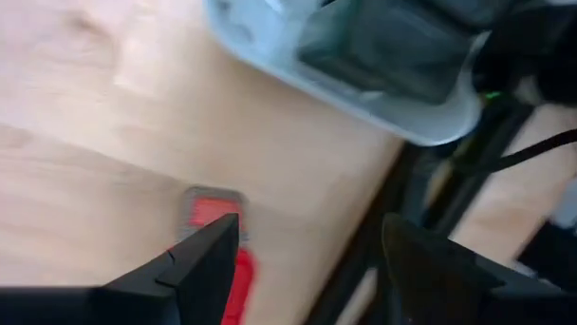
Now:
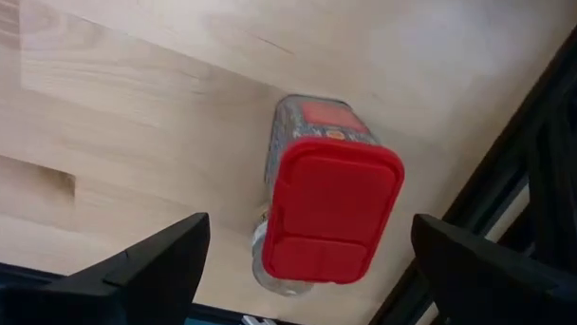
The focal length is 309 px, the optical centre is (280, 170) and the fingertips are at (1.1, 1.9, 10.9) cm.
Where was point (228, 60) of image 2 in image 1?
[140, 160]
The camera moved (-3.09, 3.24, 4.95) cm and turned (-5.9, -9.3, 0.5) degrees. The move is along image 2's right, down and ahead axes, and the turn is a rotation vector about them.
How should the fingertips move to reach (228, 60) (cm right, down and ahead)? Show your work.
In image 1: (140, 160)
Lens distortion: small
With the camera's turn undone = (140, 160) rotated by (5.9, 9.3, -0.5) degrees = (196, 130)
Parallax in y = 130 − 60 = 70 px
Pixels from centre = 130 − 170 = -40 px
Depth = (focal length × move down − pixels from centre × move ahead) ÷ parallax = (309 × 3.24 − (-40) × 4.95) ÷ 70 = (1001.16 − (-198)) ÷ 70 = 1199.16 ÷ 70 = 17.1 cm
Right of the camera = (x − centre x) × depth ÷ focal length = (228 − 280) × 17.1 ÷ 309 = -2.9 cm
Down from the camera = (y − centre y) × depth ÷ focal length = (60 − 170) × 17.1 ÷ 309 = -6.1 cm
From the fingertips = (right, down, depth) − fingertips = (-2.9, -6.1, 17.1) − (1.1, 1.9, 10.9) = (-4.0, -8.0, 6.2) cm
Between the fingers? no
